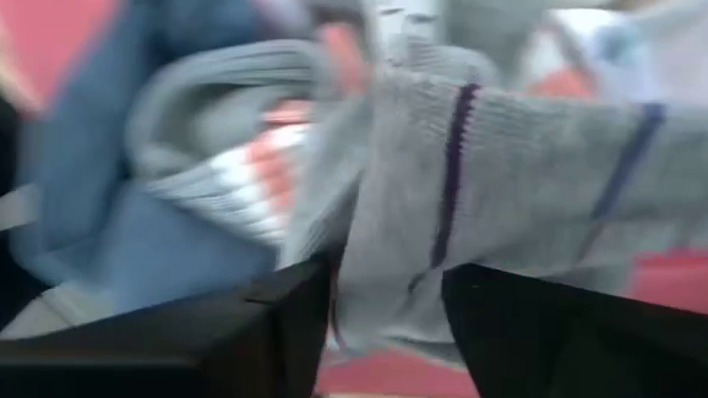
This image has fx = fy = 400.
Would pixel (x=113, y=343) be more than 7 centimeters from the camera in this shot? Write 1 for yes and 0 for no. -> 0
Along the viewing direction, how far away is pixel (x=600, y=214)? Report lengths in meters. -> I'd estimate 0.098 meters.
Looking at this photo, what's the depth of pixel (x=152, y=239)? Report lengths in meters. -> Looks like 0.138 meters.
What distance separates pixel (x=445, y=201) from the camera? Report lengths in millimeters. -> It's 89 millimeters away.
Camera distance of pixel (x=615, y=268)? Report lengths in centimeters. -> Around 10.9 centimeters.
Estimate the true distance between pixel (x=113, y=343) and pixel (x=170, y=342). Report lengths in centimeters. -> Best guess: 0.6 centimeters.
